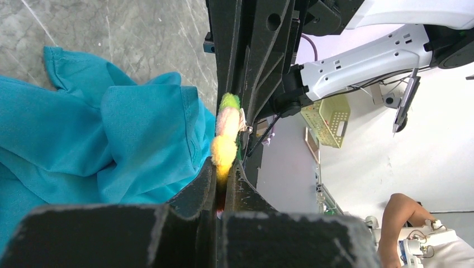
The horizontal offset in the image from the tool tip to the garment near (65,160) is 14.1 cm left.
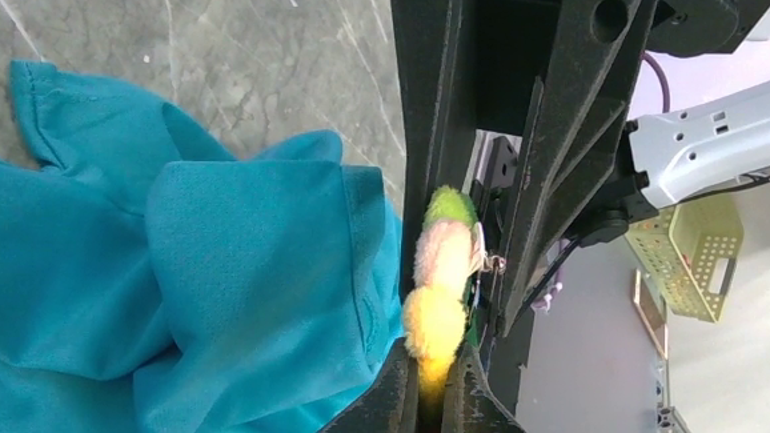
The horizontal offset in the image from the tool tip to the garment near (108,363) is 12.6 cm left.
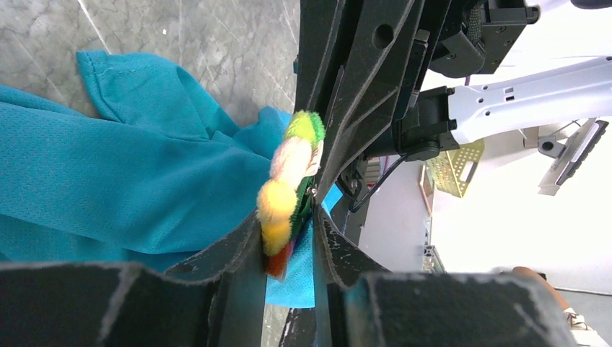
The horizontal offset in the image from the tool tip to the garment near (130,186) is 8.2 cm left.
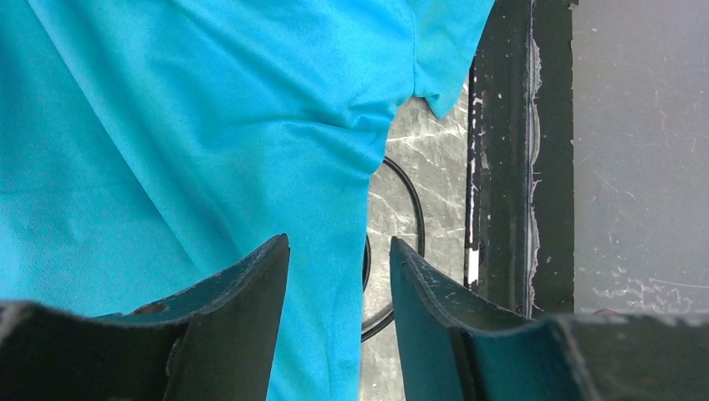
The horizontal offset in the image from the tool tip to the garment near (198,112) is 10.5 cm left.
